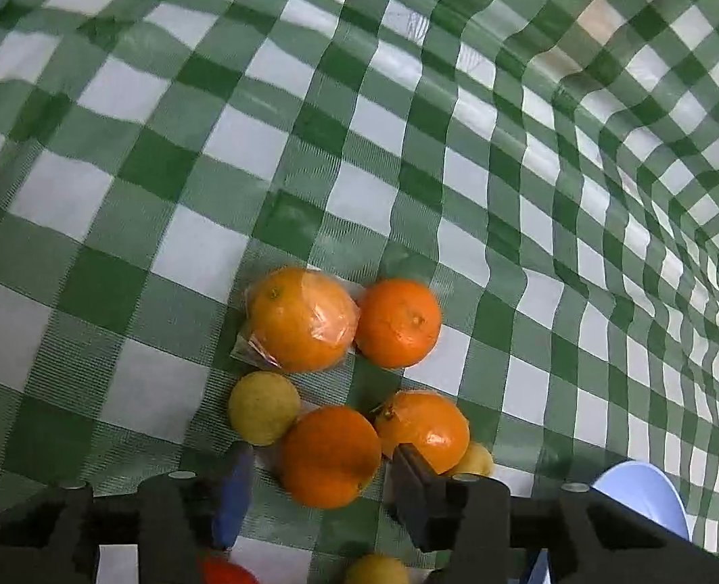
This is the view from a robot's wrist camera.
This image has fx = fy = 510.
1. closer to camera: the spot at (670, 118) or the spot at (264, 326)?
The spot at (264, 326) is the nearer one.
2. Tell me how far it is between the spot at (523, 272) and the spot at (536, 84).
Straight line: 7.6 inches.
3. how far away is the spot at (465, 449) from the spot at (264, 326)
Best guess: 4.1 inches.
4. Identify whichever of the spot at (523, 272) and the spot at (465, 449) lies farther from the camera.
The spot at (523, 272), by depth.
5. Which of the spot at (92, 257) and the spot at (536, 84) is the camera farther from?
The spot at (536, 84), it's more distant.
